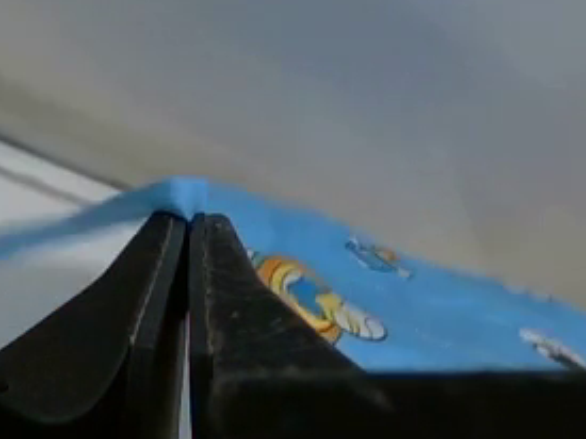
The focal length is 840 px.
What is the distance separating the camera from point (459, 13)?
20.12 inches

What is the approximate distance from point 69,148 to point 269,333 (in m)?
0.568

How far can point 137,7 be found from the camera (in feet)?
1.606

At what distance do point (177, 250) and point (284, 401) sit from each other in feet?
0.294

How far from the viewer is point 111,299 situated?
10.0 cm

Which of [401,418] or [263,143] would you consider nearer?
[401,418]

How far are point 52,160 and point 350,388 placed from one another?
0.620 metres

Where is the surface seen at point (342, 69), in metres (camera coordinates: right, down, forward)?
(0.032, -0.101, 0.558)

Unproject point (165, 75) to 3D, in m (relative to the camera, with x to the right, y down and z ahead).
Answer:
(-0.087, -0.097, 0.553)

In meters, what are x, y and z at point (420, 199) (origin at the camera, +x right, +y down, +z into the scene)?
(0.109, -0.019, 0.733)

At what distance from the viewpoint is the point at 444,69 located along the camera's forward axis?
22.21 inches

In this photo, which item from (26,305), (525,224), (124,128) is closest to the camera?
(26,305)

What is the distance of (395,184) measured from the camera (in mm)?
707

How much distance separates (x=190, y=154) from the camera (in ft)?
2.125

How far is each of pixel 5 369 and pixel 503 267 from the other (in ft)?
2.750

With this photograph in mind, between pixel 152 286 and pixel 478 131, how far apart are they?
56.1 centimetres

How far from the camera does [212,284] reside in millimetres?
105

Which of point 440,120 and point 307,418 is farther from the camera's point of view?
point 440,120

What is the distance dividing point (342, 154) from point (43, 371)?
0.588 meters

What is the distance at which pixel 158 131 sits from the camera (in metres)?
0.616

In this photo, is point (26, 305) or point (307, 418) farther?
point (26, 305)

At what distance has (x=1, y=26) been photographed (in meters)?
0.499

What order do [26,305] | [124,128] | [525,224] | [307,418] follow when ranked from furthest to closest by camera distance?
[525,224] → [124,128] → [26,305] → [307,418]
